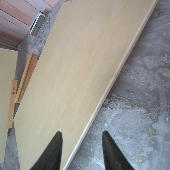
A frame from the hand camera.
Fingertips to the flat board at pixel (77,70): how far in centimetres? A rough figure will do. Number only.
13
